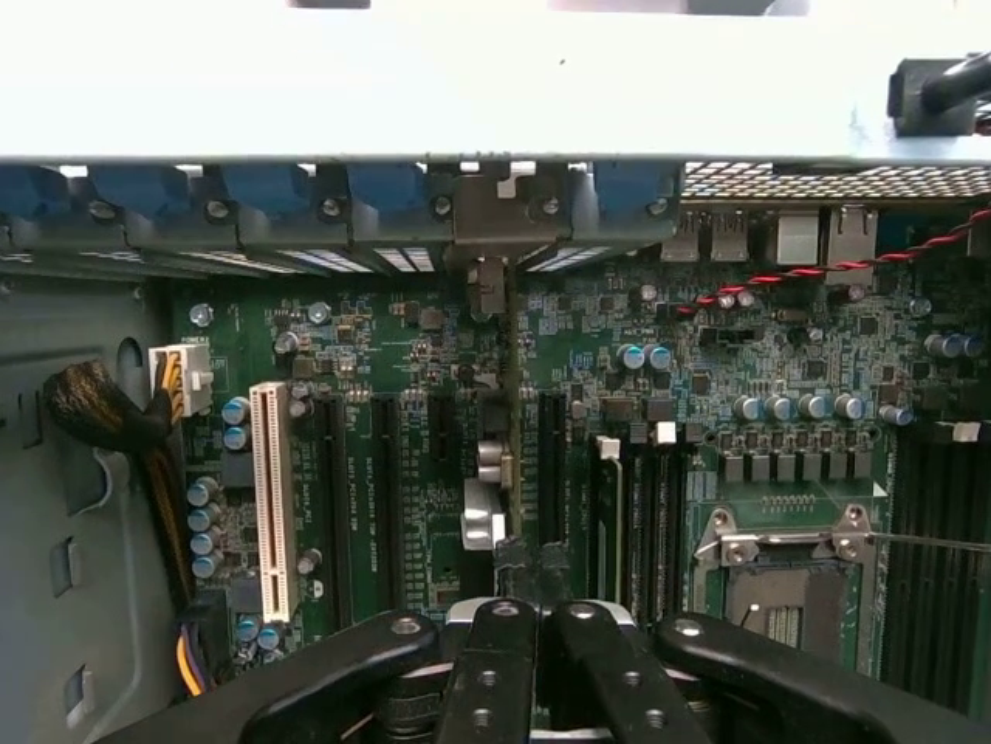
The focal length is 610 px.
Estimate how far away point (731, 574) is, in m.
0.238
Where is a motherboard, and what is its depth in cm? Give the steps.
Location: (658, 453)
Edges: (184, 453), (898, 462)
Apparent size = sqrt((898 - 184)^2 + (462 - 453)^2) = 714 px
Physical size ≈ 27.5 cm
Distance from the camera = focal length * physical size / apparent size = 610 * 27.5 / 714 = 23.5 cm
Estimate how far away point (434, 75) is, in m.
0.071
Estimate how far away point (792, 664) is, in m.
0.089
